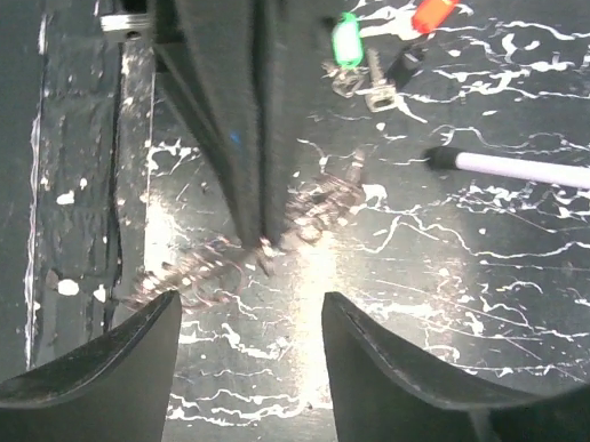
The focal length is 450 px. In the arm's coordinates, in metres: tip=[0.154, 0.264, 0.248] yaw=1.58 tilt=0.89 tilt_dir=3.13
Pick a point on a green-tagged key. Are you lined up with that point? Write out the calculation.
Green-tagged key: pixel (344, 38)
Going straight down, the gripper lands at: (246, 272)
Error right in the picture ≈ 0.082 m
Error up in the picture ≈ 0.199 m
Picture right, in the arm's axes = (cos(yaw), sin(yaw)) = (cos(1.58), sin(1.58)) = (-0.009, 1.000)
Picture up, in the arm's axes = (-sin(yaw), cos(yaw)) = (-1.000, -0.009)
Move = error right · picture right + error up · picture up = 0.082 · (-0.009, 1.000) + 0.199 · (-1.000, -0.009) = (-0.200, 0.080) m
New position = tip + move = (0.154, 0.264) + (-0.200, 0.080) = (-0.046, 0.344) m
Distance to move = √((-0.200)² + 0.080²) = 0.215 m
Lined up (within 0.02 m)? 0.215 ≥ 0.02, so no
